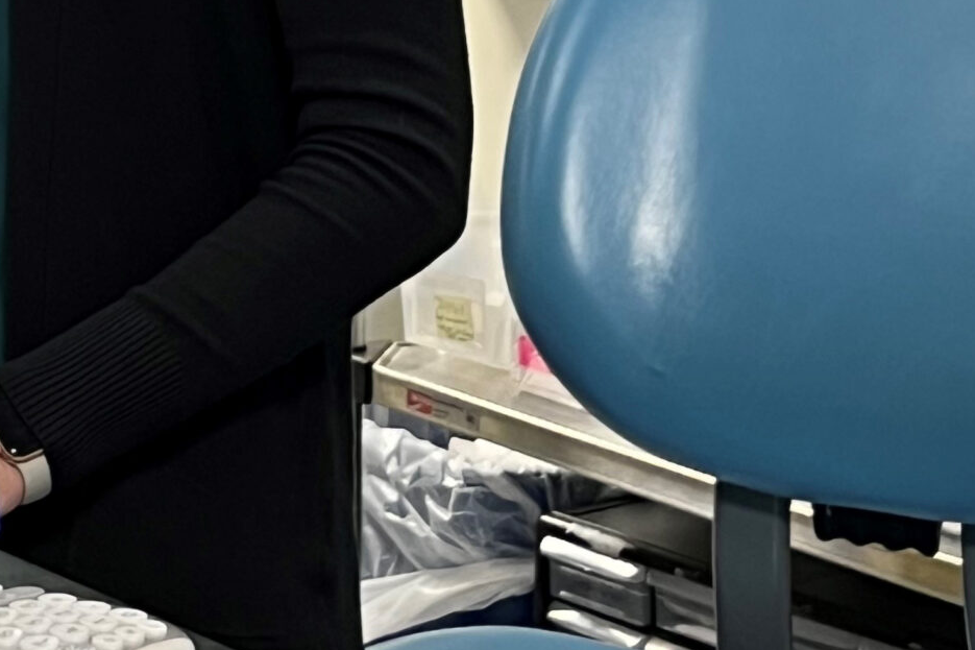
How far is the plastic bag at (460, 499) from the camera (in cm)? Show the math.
Endpoints: (361, 495), (551, 495)
Actual span ~ 16.6 cm
Apparent span = 551 - 361 = 190 px
Focal length ~ 3210 px
Distance = focal length * actual span / apparent span = 3210 * 16.6 / 190 = 280.5 cm
